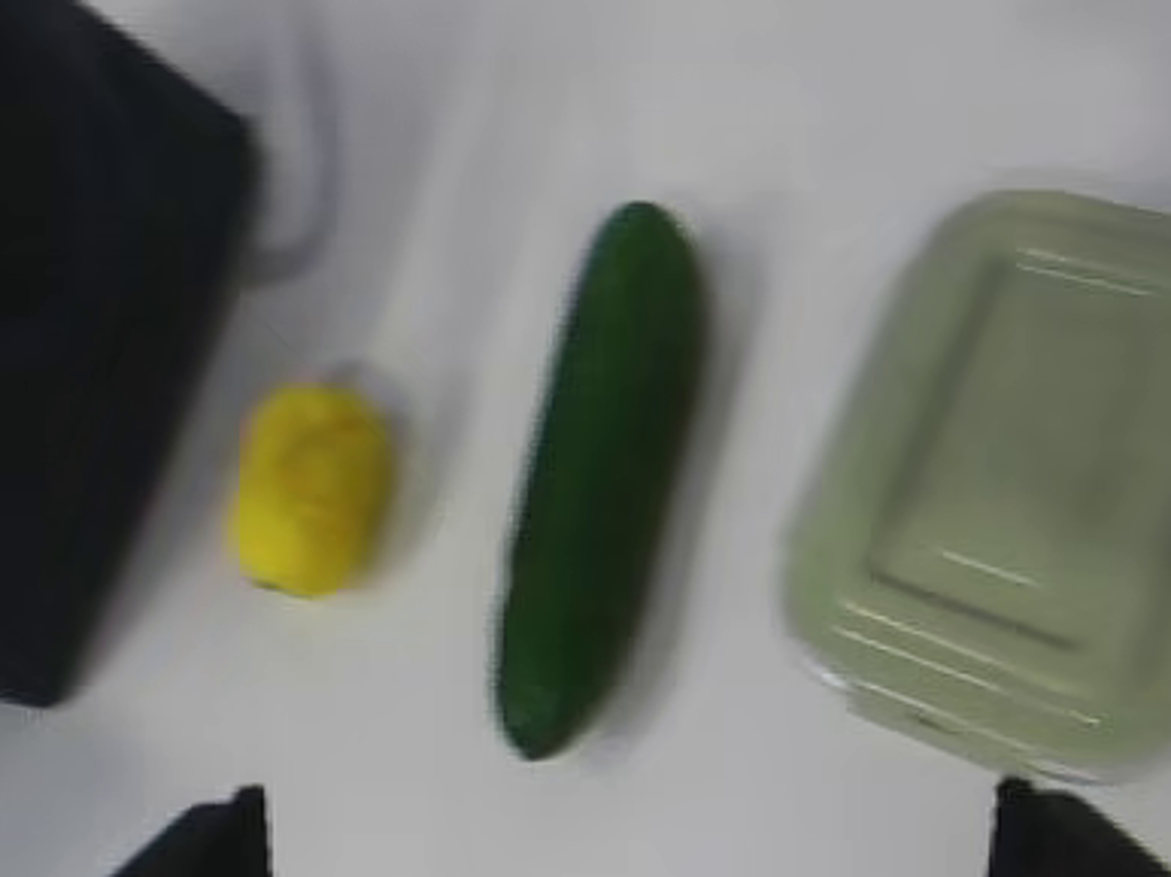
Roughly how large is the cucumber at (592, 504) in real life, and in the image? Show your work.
Real size: about 16.8 cm
Endpoints: (526, 756), (670, 213)
Size in pixels = sqrt((670 - 526)^2 + (756 - 213)^2) = 562 px
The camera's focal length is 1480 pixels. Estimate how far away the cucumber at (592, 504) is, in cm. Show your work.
Depth = focal length * real size / size in pixels = 1480 * 16.8 / 562 = 44.2 cm
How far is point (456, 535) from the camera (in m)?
0.469
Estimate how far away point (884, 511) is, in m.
0.362
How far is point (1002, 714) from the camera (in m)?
0.339
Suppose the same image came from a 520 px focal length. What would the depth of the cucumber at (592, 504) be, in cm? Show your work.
Depth = focal length * real size / size in pixels = 520 * 16.8 / 562 = 15.5 cm
